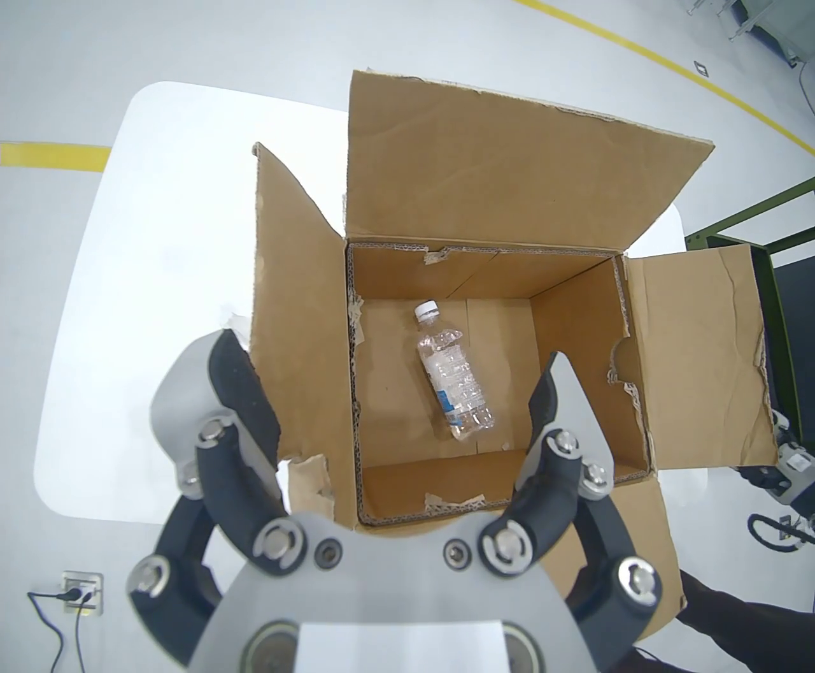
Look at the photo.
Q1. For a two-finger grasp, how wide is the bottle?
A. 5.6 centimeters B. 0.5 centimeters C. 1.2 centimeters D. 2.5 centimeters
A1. A

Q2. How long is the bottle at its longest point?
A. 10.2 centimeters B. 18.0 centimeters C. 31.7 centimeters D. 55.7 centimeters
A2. B

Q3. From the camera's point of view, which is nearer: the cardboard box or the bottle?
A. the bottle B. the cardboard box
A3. B

